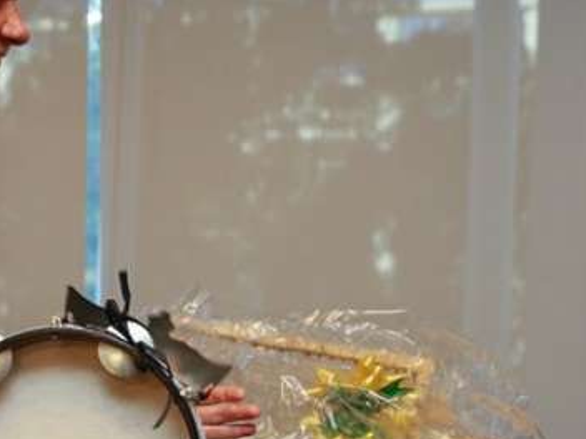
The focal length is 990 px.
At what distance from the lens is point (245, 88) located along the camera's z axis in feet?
8.40

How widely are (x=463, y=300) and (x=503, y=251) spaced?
15 centimetres

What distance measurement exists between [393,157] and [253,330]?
1149 mm

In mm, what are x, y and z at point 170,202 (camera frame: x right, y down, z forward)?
(-322, -47, 2587)

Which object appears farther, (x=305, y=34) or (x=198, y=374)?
(x=305, y=34)

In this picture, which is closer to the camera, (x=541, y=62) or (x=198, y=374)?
(x=198, y=374)

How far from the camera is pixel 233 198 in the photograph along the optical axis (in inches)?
101

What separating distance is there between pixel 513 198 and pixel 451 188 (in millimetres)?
145

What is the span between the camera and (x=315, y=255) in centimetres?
255

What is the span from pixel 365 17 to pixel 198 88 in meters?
0.45

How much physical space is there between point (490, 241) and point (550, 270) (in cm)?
15

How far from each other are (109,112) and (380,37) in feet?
2.37

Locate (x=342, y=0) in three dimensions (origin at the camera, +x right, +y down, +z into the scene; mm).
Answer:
(118, -547, 2539)

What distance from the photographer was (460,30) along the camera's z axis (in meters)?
2.51

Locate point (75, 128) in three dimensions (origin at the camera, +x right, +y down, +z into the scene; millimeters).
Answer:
(-582, -245, 2610)

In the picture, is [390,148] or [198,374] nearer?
[198,374]

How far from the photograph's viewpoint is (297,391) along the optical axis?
1.39 m

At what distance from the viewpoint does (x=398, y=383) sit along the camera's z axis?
4.45ft

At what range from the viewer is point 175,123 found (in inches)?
102

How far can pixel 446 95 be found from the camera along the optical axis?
8.21 ft

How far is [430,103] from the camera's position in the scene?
98.7 inches
